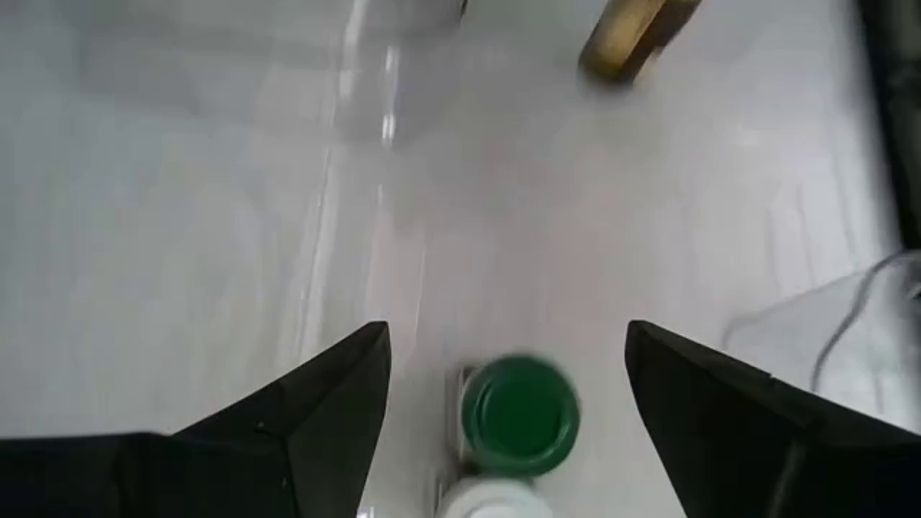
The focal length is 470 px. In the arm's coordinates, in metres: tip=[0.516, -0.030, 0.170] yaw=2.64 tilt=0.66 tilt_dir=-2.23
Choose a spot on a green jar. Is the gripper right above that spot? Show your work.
Green jar: pixel (520, 412)
Spot straight below the gripper: (450, 374)
Gap right in the image ≈ 0.017 m
Gap up in the image ≈ -0.018 m
Image right, in the arm's axes = (cos(yaw), sin(yaw)) = (cos(2.64), sin(2.64)) = (-0.877, 0.481)
Image up, in the arm's axes = (-sin(yaw), cos(yaw)) = (-0.481, -0.877)
Move = gap right · image right + gap up · image up = 0.017 · (-0.877, 0.481) + (-0.018) · (-0.481, -0.877) = (-0.006, 0.024) m
New position = tip + move = (0.516, -0.030) + (-0.006, 0.024) = (0.510, -0.006) m
Distance to move = √((-0.006)² + 0.024²) = 0.025 m
Lined up (within 0.02 m)? 0.025 ≥ 0.02, so no
